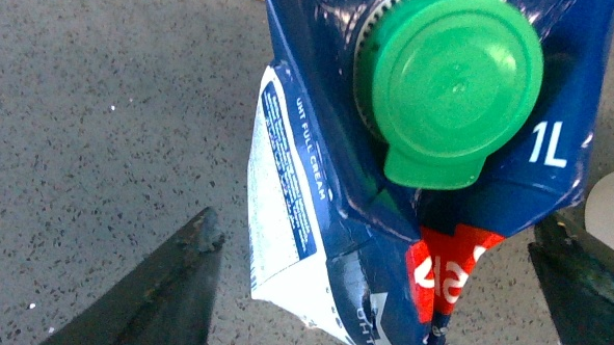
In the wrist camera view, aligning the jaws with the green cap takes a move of 10 mm to the right and 45 mm up.
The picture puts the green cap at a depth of 67 mm.
